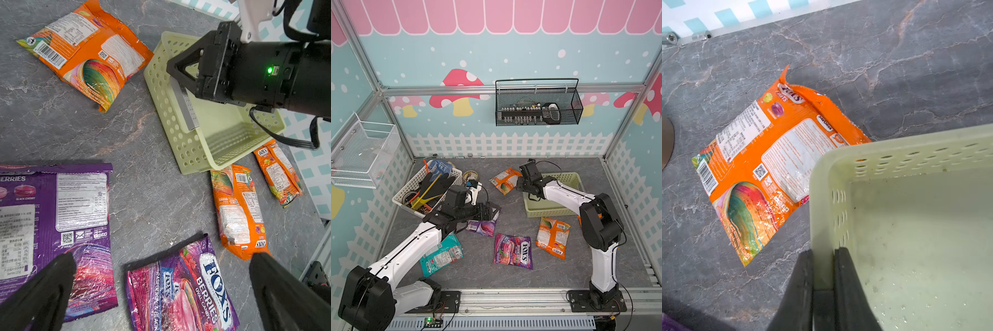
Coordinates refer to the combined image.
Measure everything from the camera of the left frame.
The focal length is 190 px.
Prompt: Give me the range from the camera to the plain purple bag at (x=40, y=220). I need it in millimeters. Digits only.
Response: 185

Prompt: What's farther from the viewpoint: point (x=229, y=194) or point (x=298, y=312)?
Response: point (x=229, y=194)

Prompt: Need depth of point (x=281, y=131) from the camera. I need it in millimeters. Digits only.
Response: 432

